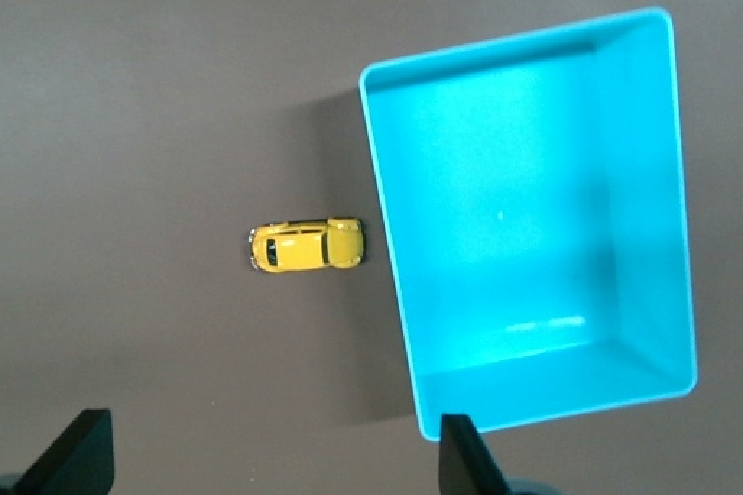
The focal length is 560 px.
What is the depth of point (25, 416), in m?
0.585
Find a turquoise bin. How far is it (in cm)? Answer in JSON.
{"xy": [531, 219], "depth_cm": 55.7}
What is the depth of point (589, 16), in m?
0.525
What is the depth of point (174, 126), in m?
0.537
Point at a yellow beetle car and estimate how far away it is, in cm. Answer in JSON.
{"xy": [307, 245], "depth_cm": 52.5}
